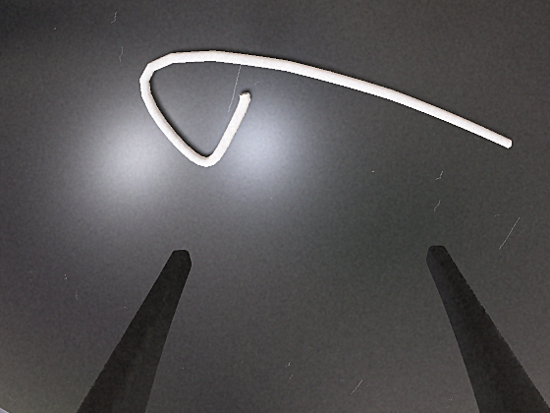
Prompt: Need depth of the surface at [217, 305] from the camera. Answer in centimeters. Reply in plain English.
Response: About 29.4 centimeters.

Prompt: Need depth of the surface at [377, 73] from the camera. Answer in centimeters. Reply in plain English.
Response: About 19.1 centimeters.

Prompt: Need depth of the surface at [223, 395] from the camera. Answer in centimeters. Reply in plain English.
Response: About 37.6 centimeters.

Prompt: Need depth of the surface at [267, 394] from the camera. Answer in centimeters. Reply in plain English.
Response: About 36.8 centimeters.

Prompt: Need depth of the surface at [359, 390] from the camera. Answer in centimeters. Reply in plain English.
Response: About 35.8 centimeters.

Prompt: Need depth of the surface at [27, 184] from the camera. Answer in centimeters. Reply in plain English.
Response: About 24.6 centimeters.

